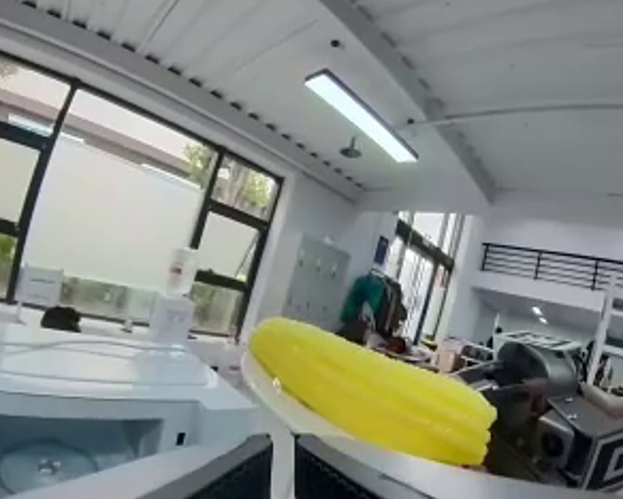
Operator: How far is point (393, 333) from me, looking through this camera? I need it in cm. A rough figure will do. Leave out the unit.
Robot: 498
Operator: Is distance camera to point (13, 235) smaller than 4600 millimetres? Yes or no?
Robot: Yes.
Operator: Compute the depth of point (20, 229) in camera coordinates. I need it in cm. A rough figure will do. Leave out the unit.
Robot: 225
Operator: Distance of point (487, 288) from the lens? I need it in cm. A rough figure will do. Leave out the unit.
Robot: 553
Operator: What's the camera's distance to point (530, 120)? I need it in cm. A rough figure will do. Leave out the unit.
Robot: 220
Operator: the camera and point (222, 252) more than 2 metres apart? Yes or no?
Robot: Yes.
